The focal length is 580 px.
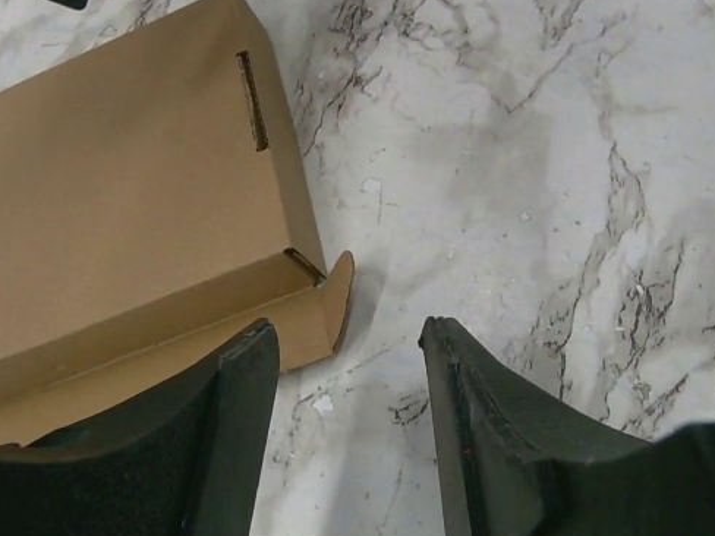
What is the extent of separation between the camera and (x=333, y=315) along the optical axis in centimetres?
19.5

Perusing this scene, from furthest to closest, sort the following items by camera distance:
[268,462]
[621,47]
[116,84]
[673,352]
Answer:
[116,84] > [621,47] > [268,462] > [673,352]

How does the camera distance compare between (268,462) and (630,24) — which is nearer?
(268,462)

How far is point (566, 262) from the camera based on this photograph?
0.185 m

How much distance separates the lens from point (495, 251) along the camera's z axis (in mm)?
194

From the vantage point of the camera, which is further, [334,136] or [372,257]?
[334,136]

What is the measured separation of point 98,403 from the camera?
21.0 cm

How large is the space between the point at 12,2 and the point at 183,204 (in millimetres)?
245

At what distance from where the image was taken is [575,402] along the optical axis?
6.64 inches

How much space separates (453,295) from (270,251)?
6.2 cm

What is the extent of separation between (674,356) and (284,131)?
0.158 meters

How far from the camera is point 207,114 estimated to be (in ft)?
0.698

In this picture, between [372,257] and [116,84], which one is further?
[116,84]

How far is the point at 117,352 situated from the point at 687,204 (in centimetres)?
20.2

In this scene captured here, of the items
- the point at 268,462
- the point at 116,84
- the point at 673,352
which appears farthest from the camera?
the point at 116,84

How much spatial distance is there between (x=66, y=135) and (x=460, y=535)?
212 mm

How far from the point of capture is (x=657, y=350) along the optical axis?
16.7 cm

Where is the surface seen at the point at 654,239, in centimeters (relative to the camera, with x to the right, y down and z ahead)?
(9.5, -0.9, 17.9)

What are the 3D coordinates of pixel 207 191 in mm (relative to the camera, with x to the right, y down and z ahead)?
(-51, -26, 199)

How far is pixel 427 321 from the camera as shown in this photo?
0.621 ft

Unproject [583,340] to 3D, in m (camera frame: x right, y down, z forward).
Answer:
(0.070, 0.022, 0.174)

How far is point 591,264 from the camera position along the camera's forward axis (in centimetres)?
18.3

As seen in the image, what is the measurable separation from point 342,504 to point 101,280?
0.356 feet
